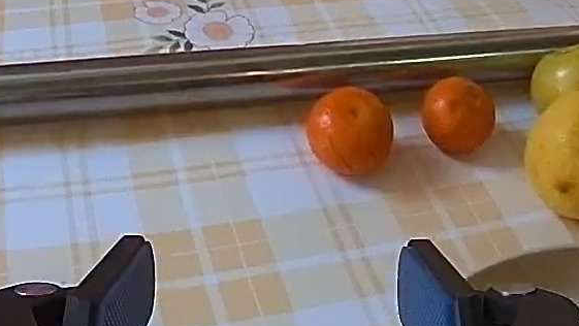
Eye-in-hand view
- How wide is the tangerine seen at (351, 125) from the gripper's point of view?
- About 38 millimetres.
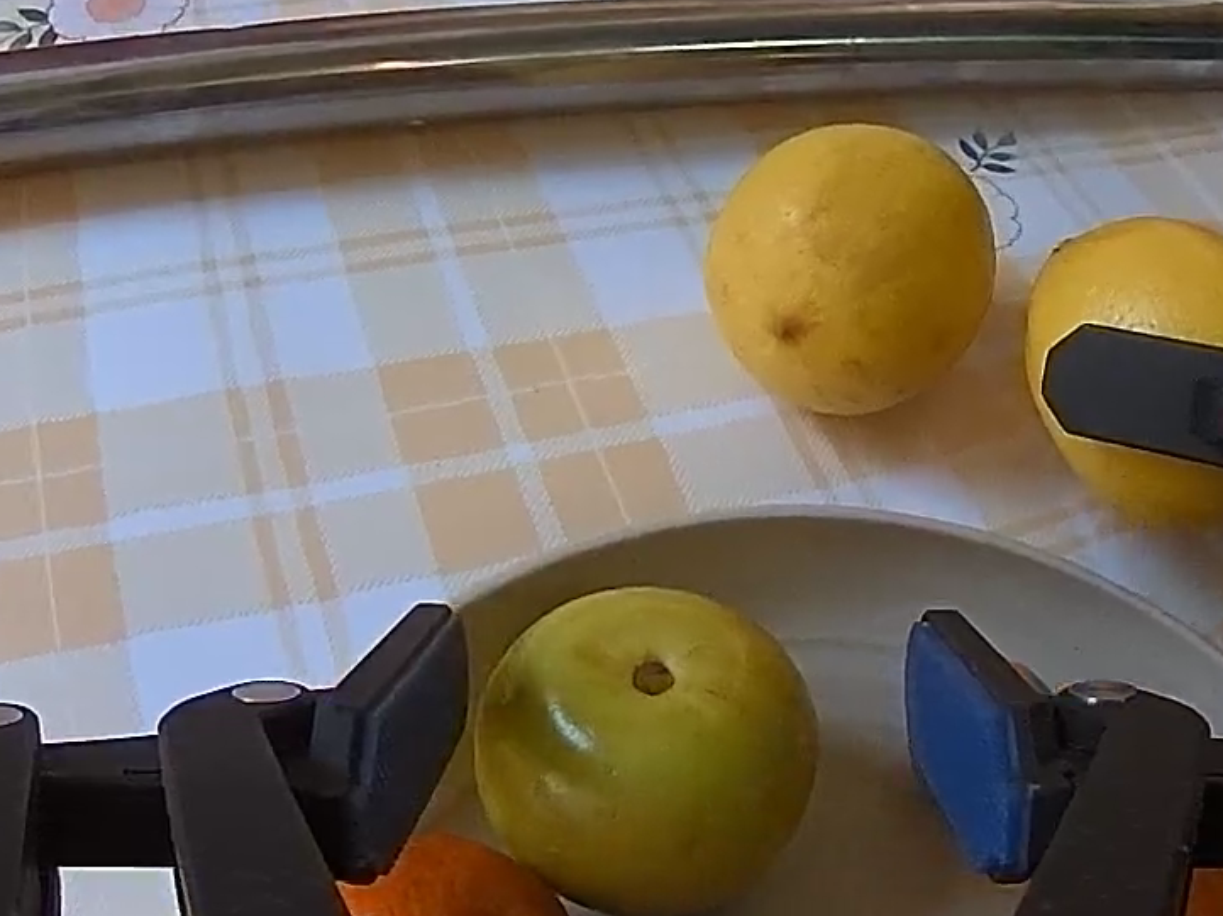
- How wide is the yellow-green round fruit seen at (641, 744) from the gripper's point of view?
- About 45 millimetres.
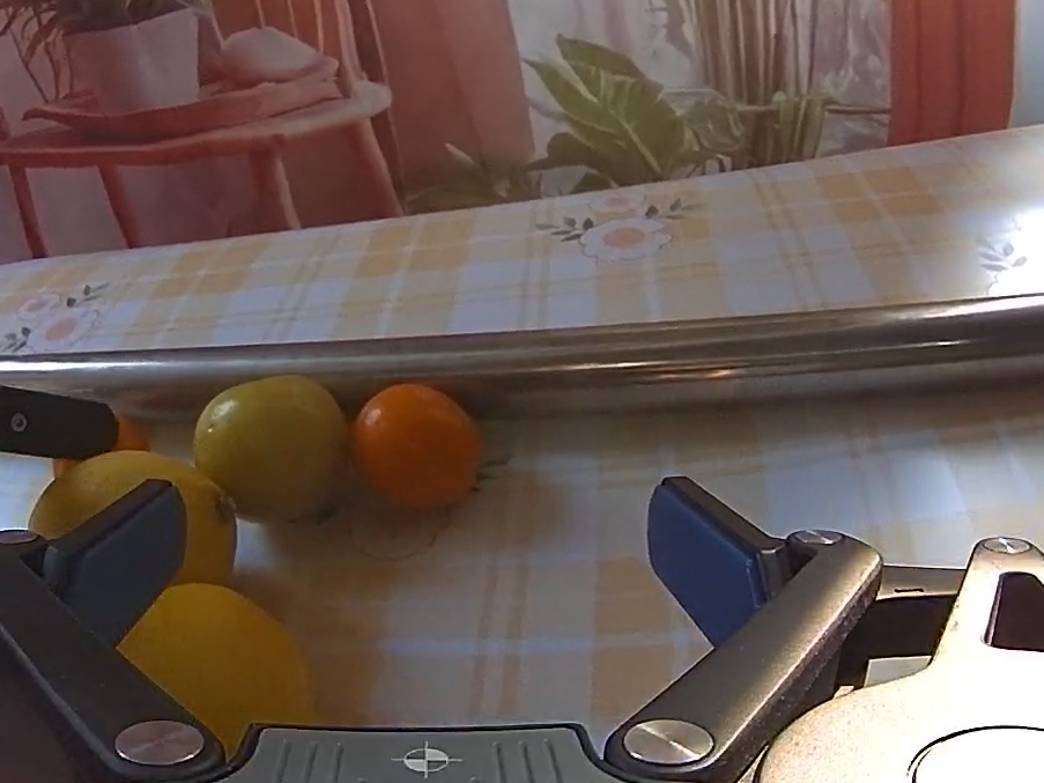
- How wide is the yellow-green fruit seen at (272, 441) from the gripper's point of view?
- About 45 millimetres.
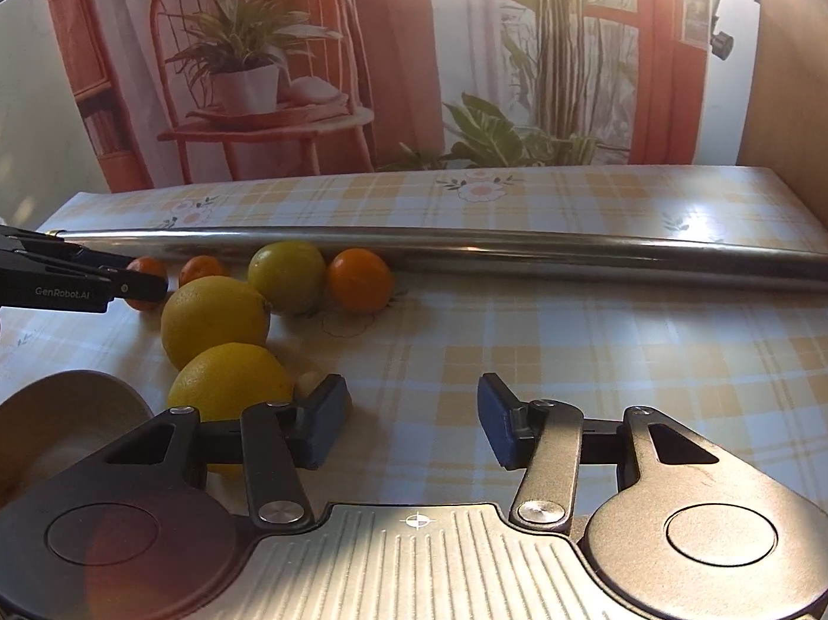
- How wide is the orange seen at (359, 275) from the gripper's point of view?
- About 39 millimetres.
